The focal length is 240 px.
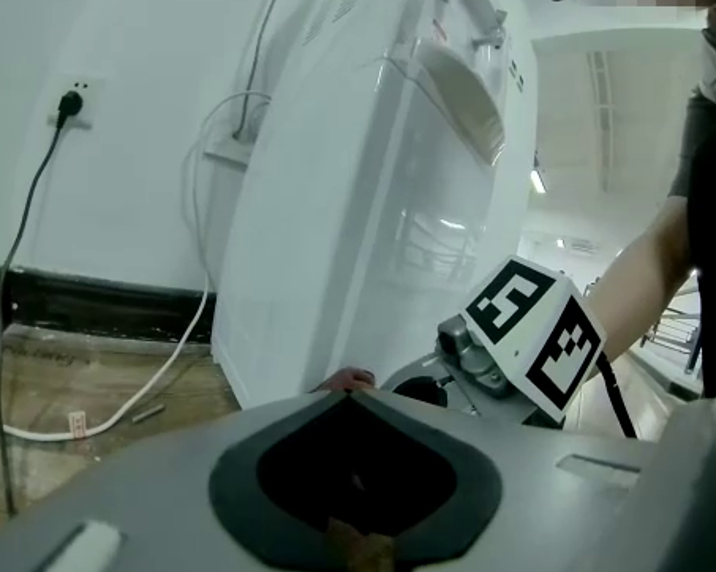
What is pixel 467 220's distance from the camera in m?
0.30

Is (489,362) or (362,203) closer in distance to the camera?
(489,362)

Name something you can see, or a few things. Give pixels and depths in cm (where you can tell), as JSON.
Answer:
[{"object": "dispenser", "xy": [381, 193], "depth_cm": 17.9}, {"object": "wall socket", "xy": [86, 92]}]

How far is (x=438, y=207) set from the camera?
0.24m

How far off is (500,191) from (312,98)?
3.609 ft

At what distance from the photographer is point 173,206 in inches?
12.82

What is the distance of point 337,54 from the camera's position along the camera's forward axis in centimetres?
20.3

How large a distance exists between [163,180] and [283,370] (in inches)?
14.49

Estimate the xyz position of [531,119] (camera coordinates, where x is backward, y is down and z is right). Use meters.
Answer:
(-1.143, -1.055, 1.127)

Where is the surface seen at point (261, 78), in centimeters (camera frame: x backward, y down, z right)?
(-33.3, -38.4, -17.6)

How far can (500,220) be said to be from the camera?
107.6 cm

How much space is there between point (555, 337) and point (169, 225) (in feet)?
1.62

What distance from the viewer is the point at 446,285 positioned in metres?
0.30

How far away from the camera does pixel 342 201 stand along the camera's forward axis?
16.8 cm

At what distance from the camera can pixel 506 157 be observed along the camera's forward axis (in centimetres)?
98.1

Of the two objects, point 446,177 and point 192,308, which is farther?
point 192,308

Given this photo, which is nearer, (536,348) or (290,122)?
(536,348)

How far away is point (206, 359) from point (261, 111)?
454 mm
